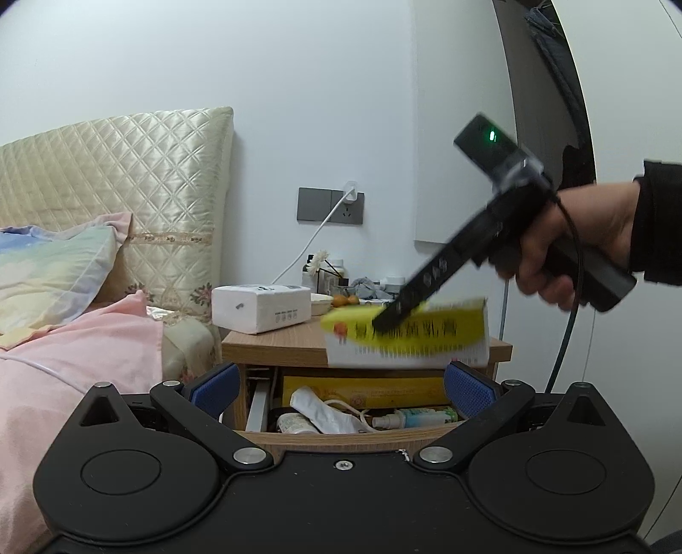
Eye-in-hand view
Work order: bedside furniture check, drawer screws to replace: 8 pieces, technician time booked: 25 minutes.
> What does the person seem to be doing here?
Moving a box at the nightstand with a handheld gripper
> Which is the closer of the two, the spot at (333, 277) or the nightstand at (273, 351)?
The nightstand at (273, 351).
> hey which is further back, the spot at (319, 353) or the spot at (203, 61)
The spot at (203, 61).
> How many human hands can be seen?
Just one
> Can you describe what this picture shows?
In a bedroom, a hand holds a black handheld device near a yellow and white box in front of a wooden nightstand with an open drawer, beside a bed with a quilted headboard.
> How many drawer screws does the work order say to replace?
8 pieces
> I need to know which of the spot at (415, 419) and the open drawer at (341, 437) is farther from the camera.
The spot at (415, 419).
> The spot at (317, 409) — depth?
37.9cm.
